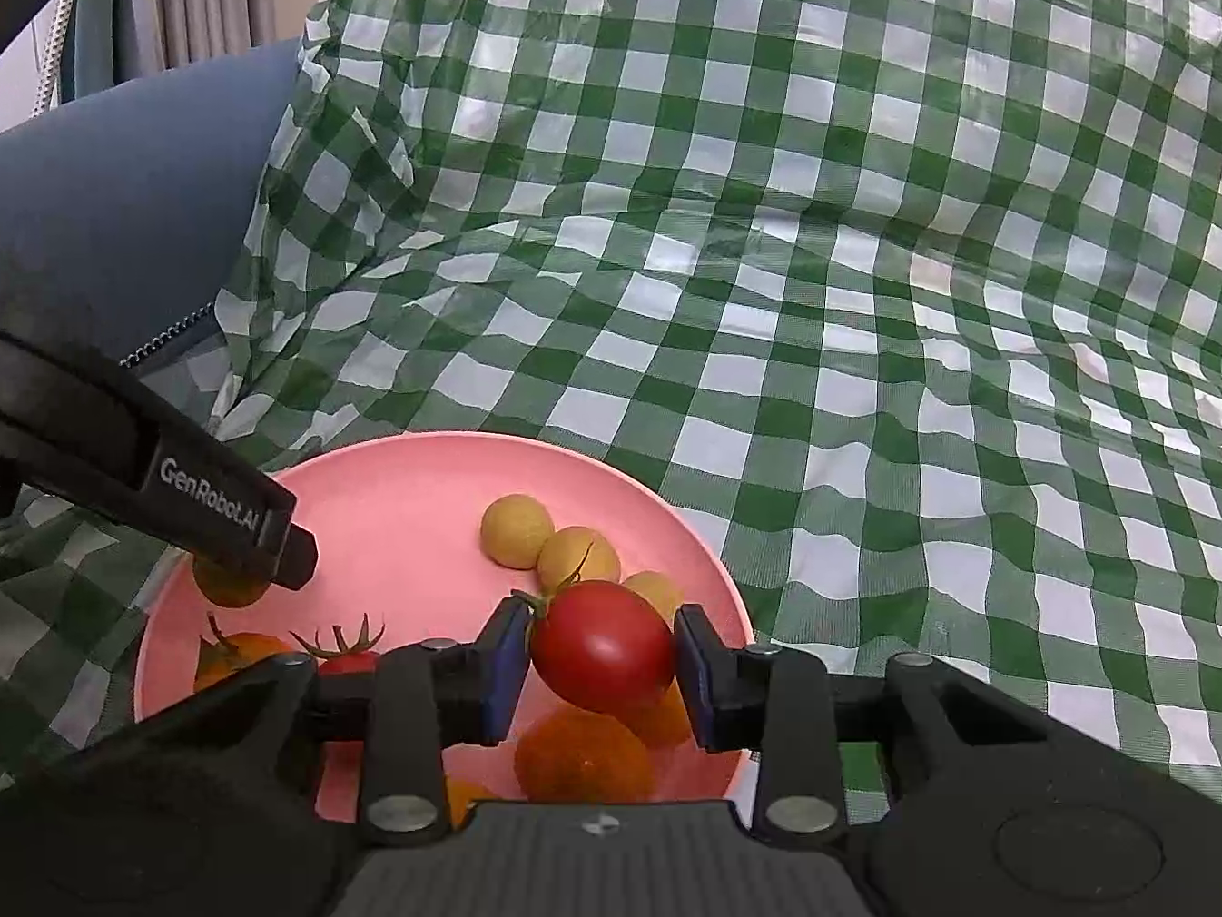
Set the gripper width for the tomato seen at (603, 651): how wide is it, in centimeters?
About 2.9 cm, judging by the image.

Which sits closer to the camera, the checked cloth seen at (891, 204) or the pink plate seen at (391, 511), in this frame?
The pink plate, I think.

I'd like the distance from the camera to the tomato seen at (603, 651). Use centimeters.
Close to 13.1 cm.

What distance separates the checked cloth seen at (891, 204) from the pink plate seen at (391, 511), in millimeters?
Close to 387 mm.

